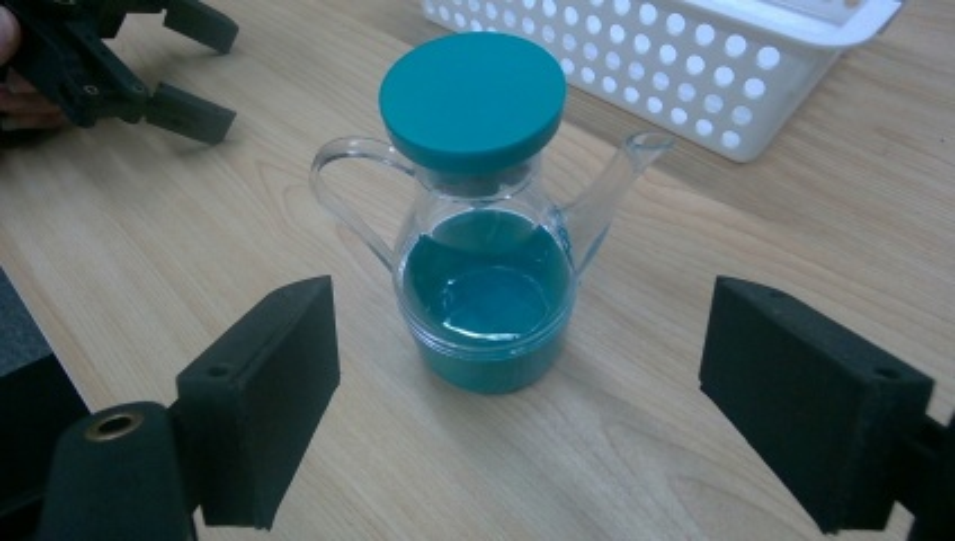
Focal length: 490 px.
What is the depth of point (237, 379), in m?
0.064
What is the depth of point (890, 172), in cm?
24.0
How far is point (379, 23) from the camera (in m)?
0.348
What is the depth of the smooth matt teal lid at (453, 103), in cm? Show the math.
Real span ≈ 4.1 cm
Endpoints: (379, 103), (564, 103)
Apparent span = 564 − 379 = 185 px
Depth = focal length × real span / apparent span = 490 × 4.1 / 185 = 10.9 cm
